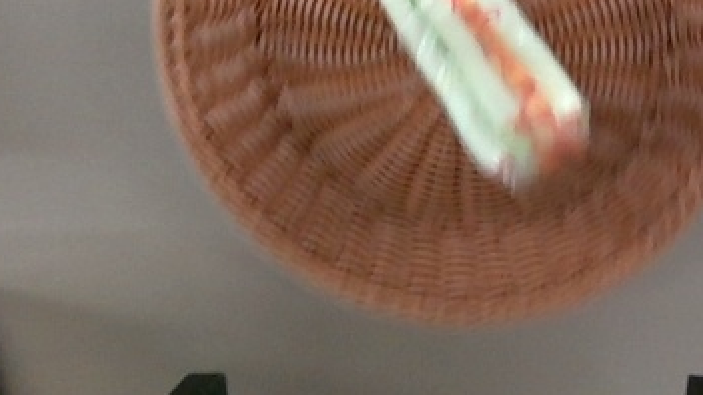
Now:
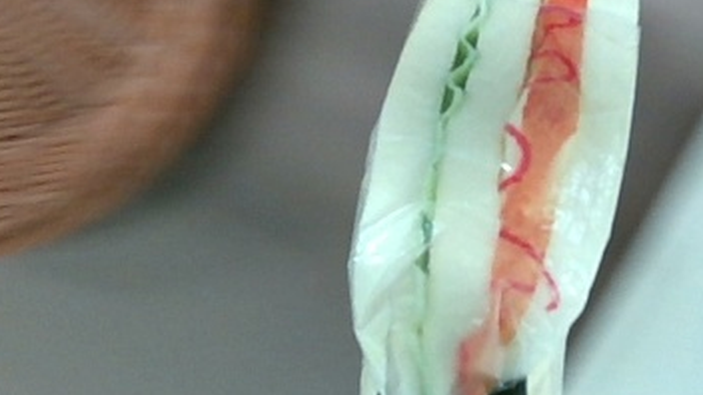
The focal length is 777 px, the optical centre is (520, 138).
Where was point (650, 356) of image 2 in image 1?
out of view
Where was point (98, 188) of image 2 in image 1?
[696, 193]
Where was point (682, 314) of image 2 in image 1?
out of view
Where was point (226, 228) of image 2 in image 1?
out of view
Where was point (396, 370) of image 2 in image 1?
moved
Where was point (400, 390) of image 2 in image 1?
moved
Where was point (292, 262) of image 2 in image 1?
out of view
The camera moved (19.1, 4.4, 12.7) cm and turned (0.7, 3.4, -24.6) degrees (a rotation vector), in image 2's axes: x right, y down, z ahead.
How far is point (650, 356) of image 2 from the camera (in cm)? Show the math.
In image 1: out of view, so can't triangulate
Estimated depth ≈ 32.3 cm
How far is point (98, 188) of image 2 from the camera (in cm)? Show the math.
In image 1: (696, 193)
Lens distortion: small
Corrected for the turn = (696, 193) rotated by (-0.7, -3.4, 24.6) degrees = (609, 260)
Shift in x = 609 − 98 = 511 px
Pixels from centre = 609 − 520 = 89 px
Depth = (focal length × move right − pixels from centre × move ahead) / shift = (777 × 19.1 − 89 × 12.7) / 511 = (14840.7 − 1130.3) / 511 = 13710.4 / 511 = 26.8 cm
